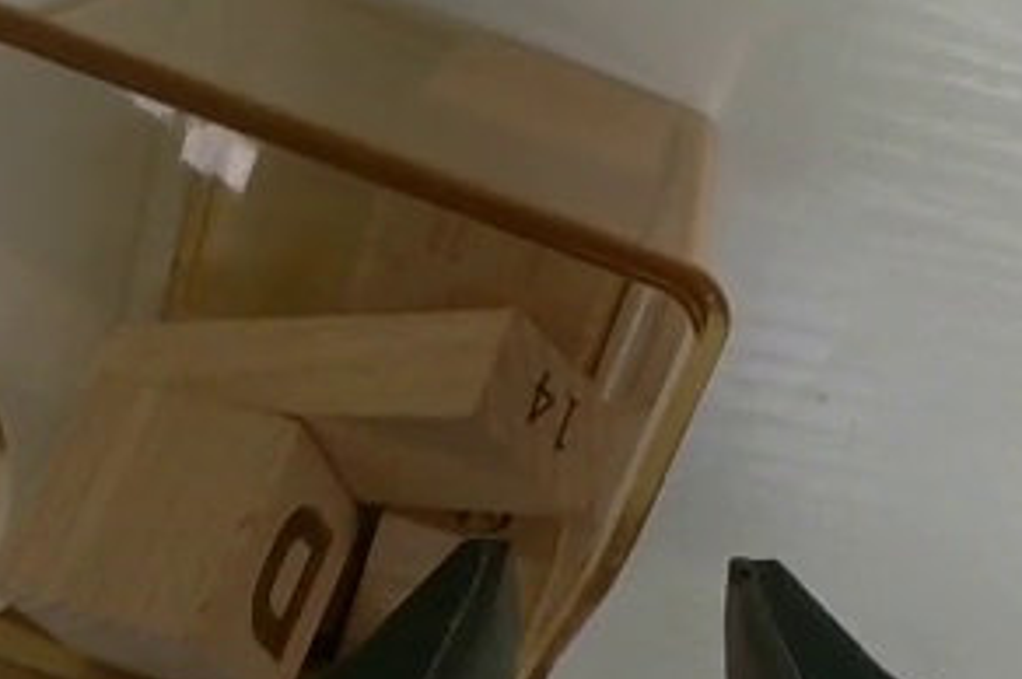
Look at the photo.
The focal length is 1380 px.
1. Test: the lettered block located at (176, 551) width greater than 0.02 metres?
Yes
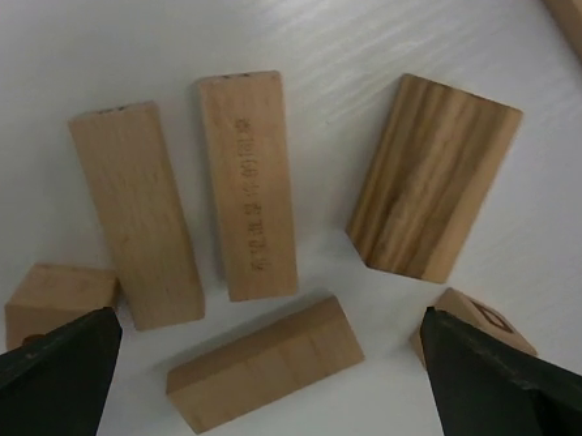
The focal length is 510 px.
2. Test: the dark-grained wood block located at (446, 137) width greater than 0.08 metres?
No
